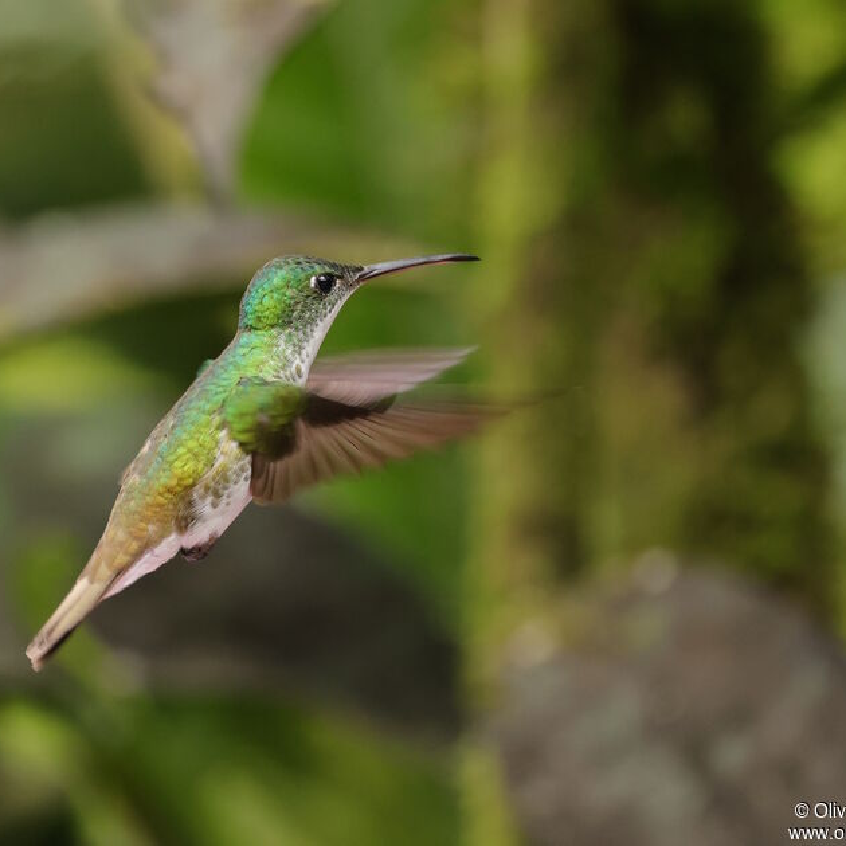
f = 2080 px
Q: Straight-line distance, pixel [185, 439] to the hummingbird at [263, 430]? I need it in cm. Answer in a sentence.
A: They're about 3.4 centimeters apart.
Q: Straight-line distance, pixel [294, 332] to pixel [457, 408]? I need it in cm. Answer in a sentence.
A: They're about 2.9 centimeters apart.
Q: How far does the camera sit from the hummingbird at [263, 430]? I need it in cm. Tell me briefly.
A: 33.3 centimeters from the camera.
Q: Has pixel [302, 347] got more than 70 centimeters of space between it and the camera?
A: no
